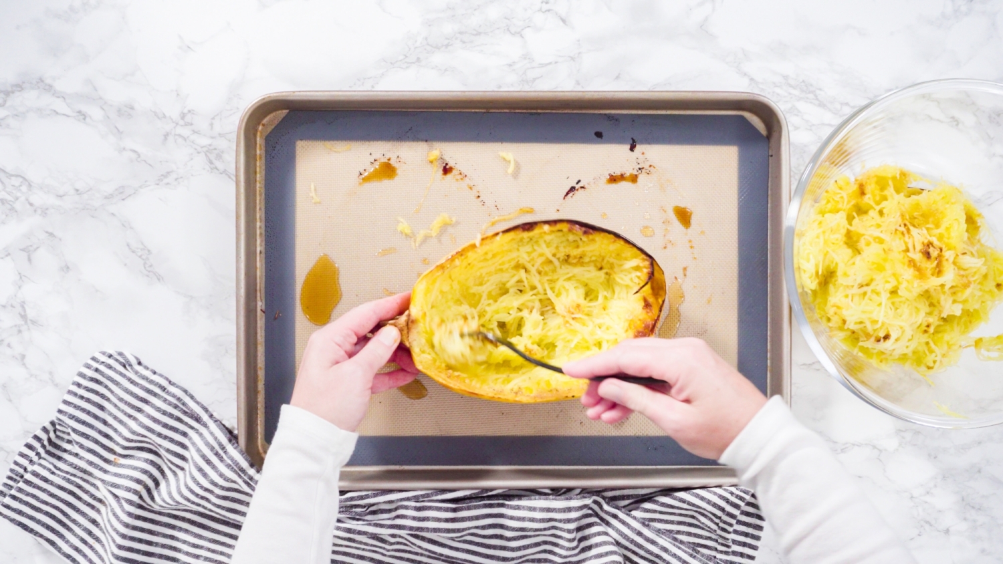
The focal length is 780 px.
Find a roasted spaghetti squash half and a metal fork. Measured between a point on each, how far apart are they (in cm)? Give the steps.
Roasted spaghetti squash half: pixel (531, 309), depth: about 63.9 cm
Metal fork: pixel (557, 369), depth: about 58.2 cm
Gap in the image plane: about 4.6 cm
Depth gap = 63.9 - 58.2 = 5.7 cm
Distance = sqrt(gap in the image plane^2 + depth gap^2) = sqrt(4.6^2 + 5.7^2) = 7.3 cm
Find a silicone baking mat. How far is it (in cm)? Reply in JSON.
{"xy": [481, 196], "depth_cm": 66.9}
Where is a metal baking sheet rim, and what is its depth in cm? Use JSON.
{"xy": [501, 103], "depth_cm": 66.1}
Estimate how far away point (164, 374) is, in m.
0.69
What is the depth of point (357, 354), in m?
0.60
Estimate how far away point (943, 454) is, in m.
0.70
